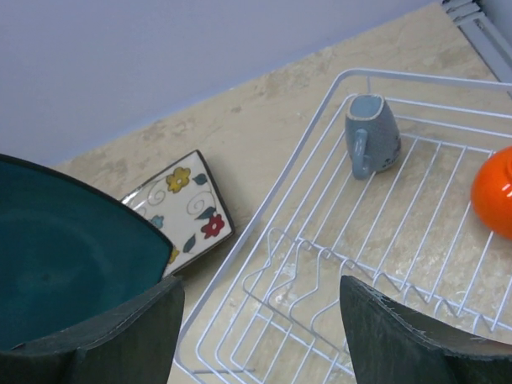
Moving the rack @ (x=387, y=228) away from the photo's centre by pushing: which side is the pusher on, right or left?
Left.

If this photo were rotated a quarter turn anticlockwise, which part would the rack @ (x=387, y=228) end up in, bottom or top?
Top.

